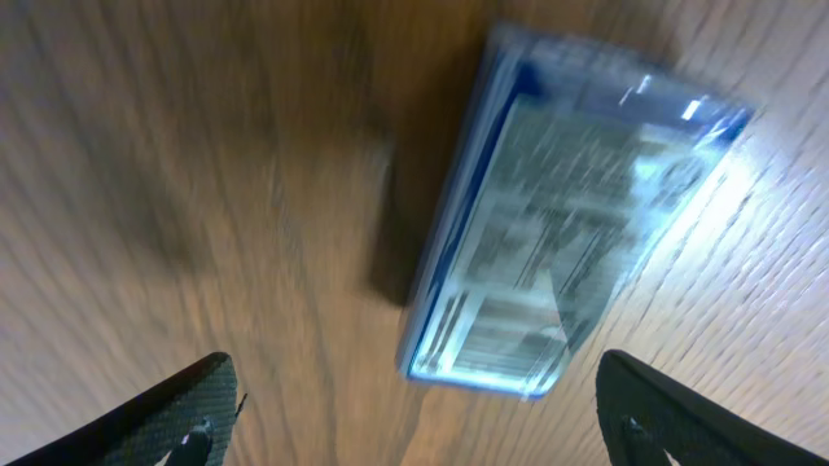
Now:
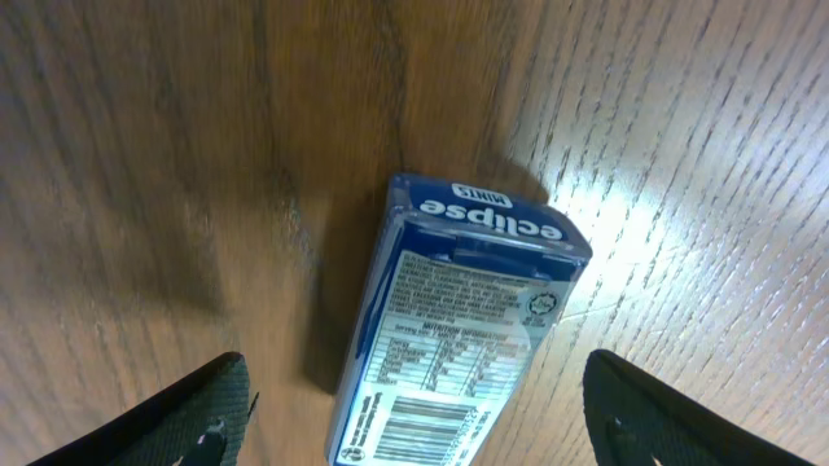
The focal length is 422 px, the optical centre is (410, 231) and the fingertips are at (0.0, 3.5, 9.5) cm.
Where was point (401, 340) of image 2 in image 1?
[498, 226]
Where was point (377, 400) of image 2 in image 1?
[462, 301]
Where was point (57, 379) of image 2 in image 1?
[120, 283]
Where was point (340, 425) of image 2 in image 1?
[415, 334]
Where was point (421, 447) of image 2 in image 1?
[505, 360]
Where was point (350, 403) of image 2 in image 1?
[430, 307]
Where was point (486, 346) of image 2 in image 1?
[600, 233]
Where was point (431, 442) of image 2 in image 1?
[517, 354]
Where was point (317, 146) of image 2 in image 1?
out of view
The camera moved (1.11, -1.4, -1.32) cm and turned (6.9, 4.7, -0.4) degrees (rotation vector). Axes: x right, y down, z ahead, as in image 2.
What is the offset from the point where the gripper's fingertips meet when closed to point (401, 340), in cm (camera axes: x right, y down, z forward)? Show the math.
In image 1: (498, 226)
Lens distortion: small
Corrected for the turn = (498, 226) rotated by (-6.9, -4.7, 0.4) degrees = (463, 277)
Shift in y = 277 - 340 = -63 px
Pixels from centre = 277 - 231 = 46 px
Depth = (focal length * move down - pixels from centre * move ahead) / shift = (422 * (-1.4) - 46 * (-1.32)) / (-63) = (-590.8 - (-60.72)) / (-63) = -530.08 / (-63) = 8.4 cm
Right of the camera = (x - centre x) * depth / focal length = (401 - 410) * 8.4 / 422 = -0.2 cm
Down from the camera = (y - centre y) * depth / focal length = (340 - 231) * 8.4 / 422 = 2.2 cm
From the fingertips = (right, down, depth) - fingertips = (-0.2, 2.2, 8.4) - (0.0, 3.5, 9.5) = (-0.2, -1.3, -1.1) cm
Between the fingers? maybe
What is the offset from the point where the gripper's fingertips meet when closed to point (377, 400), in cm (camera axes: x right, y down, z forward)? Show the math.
In image 1: (462, 301)
Lens distortion: small
Corrected for the turn = (462, 301) rotated by (-6.9, -4.7, 0.4) degrees = (427, 354)
Shift in x = 427 - 377 = 50 px
Pixels from centre = 427 - 410 = 17 px
Depth = (focal length * move right - pixels from centre * move ahead) / shift = (422 * 1.11 - 17 * (-1.32)) / 50 = (468.42 - (-22.44)) / 50 = 490.86 / 50 = 9.8 cm
Right of the camera = (x - centre x) * depth / focal length = (377 - 410) * 9.8 / 422 = -0.8 cm
Down from the camera = (y - centre y) * depth / focal length = (400 - 231) * 9.8 / 422 = 3.9 cm
From the fingertips = (right, down, depth) - fingertips = (-0.8, 3.9, 9.8) - (0.0, 3.5, 9.5) = (-0.8, 0.4, 0.3) cm
Between the fingers? yes
